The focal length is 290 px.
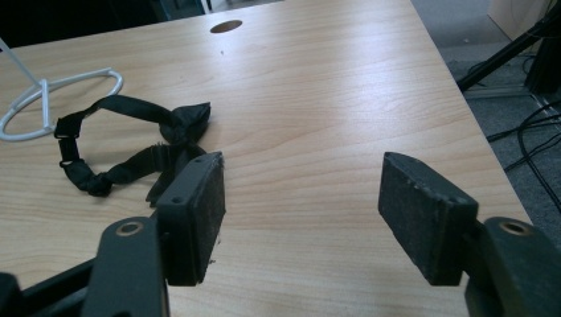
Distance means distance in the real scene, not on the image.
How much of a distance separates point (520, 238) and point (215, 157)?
0.085 m

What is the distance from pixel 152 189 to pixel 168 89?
0.151 metres

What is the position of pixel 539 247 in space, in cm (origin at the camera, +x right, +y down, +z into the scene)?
(5.5, 1.9, 6.0)

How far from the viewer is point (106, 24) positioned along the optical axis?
4.248 feet

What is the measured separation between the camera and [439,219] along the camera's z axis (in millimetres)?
70

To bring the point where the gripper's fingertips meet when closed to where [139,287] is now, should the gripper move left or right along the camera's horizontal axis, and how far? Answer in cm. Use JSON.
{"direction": "left", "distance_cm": 3.4}

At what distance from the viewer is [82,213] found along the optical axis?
18.9 cm

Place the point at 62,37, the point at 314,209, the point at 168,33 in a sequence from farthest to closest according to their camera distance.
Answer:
the point at 62,37 > the point at 168,33 > the point at 314,209

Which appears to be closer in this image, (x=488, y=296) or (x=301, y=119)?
(x=488, y=296)

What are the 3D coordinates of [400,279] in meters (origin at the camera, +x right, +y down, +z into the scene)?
(0.051, 0.051, 0.121)

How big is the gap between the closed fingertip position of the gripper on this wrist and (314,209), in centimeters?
4.9

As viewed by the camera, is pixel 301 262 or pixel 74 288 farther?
pixel 301 262

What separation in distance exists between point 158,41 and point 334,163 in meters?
0.381

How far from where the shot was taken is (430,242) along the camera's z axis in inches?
2.90

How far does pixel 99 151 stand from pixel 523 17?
1.863 m

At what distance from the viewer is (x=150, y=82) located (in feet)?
1.065

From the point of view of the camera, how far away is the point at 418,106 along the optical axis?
7.89 inches

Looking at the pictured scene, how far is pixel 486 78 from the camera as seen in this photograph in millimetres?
1242

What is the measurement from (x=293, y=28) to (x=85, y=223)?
30.7 cm

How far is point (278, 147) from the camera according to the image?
19.8 cm

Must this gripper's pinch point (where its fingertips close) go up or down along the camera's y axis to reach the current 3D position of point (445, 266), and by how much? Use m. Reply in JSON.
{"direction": "down", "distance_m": 0.019}

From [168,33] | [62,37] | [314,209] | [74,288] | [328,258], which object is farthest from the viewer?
[62,37]

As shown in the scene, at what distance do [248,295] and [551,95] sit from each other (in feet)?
4.806

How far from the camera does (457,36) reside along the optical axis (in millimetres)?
1574

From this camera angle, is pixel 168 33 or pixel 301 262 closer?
pixel 301 262

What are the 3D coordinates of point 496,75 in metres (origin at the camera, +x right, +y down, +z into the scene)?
(0.949, -0.363, 1.241)

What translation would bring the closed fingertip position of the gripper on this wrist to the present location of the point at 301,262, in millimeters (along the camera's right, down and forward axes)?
(1, 41, 24)
